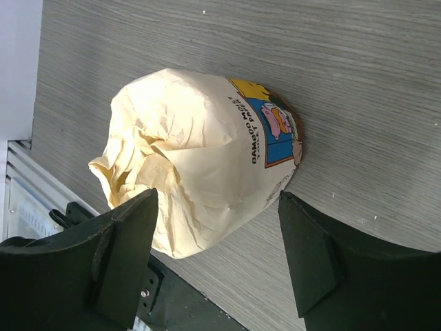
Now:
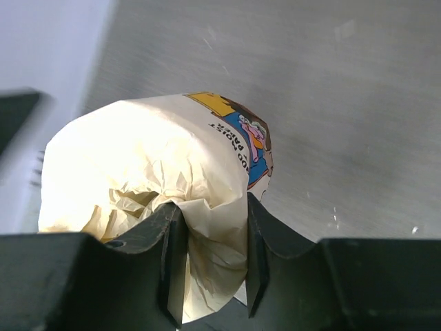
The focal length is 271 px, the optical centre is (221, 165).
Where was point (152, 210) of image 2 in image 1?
moved
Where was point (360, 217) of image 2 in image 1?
[422, 231]
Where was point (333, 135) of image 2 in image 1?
[377, 99]
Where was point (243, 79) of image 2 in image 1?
[229, 19]
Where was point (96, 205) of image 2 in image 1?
moved
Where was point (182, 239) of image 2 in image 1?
on the gripper
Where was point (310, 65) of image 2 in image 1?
out of view
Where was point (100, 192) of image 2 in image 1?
moved
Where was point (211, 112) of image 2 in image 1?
moved
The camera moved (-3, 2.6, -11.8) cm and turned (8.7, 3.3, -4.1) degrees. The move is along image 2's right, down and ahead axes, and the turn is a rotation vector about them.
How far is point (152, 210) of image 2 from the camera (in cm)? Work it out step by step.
Match in image 1: it moved, so can't triangulate
Depth ≈ 11.9 cm
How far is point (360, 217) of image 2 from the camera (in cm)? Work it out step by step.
Match in image 1: (422, 231)
Lens distortion: small
Without the rotation = (422, 231) rotated by (-8.7, -3.3, 4.1) degrees = (402, 287)
Shift in y = 287 − 217 = 70 px
Pixels from centre = 287 − 165 = 122 px
Depth = (focal length × move down − pixels from centre × move ahead) ÷ shift = (271 × 2.6 − 122 × (-11.8)) ÷ 70 = (704.6 − (-1439.6)) ÷ 70 = 2144.2 ÷ 70 = 30.6 cm
